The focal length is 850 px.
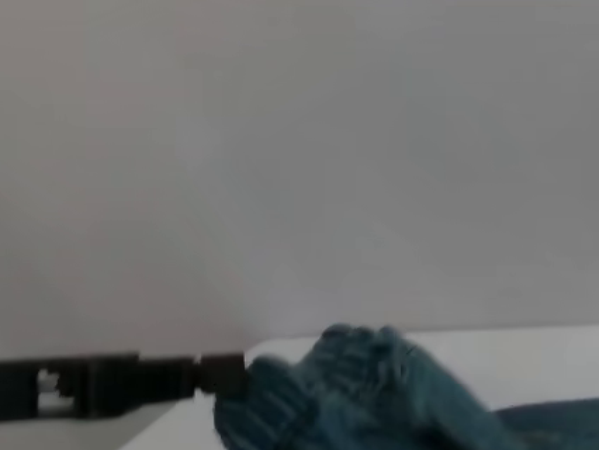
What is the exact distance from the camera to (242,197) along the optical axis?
68.3cm

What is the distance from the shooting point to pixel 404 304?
647mm

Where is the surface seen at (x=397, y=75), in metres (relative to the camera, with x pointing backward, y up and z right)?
(-0.508, 0.090, 0.059)

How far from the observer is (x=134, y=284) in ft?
2.907

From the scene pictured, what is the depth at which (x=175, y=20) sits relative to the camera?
0.595 metres

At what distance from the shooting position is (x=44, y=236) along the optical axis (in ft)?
3.028

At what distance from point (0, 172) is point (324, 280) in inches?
15.19

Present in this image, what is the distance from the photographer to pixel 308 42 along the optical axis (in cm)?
53.7

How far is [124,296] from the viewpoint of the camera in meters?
0.913

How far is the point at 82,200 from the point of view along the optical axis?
0.838 meters

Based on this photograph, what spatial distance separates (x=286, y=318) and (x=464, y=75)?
0.347 m

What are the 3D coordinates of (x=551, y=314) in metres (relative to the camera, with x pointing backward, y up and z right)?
(-0.551, -0.059, 0.166)

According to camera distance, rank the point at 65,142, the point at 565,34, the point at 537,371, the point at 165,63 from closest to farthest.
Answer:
the point at 565,34 → the point at 537,371 → the point at 165,63 → the point at 65,142

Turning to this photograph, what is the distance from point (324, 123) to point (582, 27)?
0.207m

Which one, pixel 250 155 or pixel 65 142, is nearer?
pixel 250 155

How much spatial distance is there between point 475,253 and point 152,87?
0.278 meters

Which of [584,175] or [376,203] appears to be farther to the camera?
[376,203]

